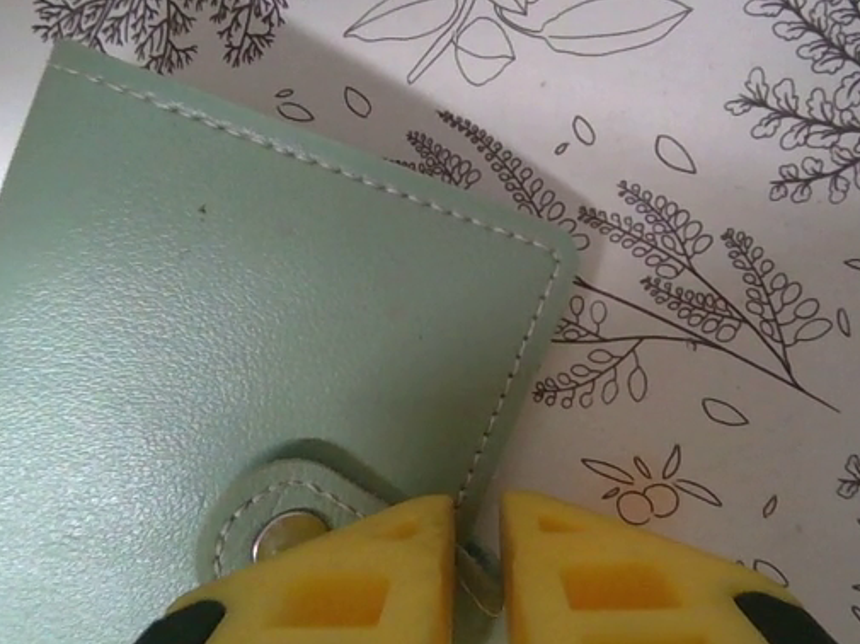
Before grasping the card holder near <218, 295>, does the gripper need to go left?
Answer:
Yes.
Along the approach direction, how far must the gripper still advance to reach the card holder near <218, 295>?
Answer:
0.9 centimetres.
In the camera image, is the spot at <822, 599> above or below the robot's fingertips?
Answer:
Below.
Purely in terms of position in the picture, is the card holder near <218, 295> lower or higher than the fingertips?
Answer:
Higher.
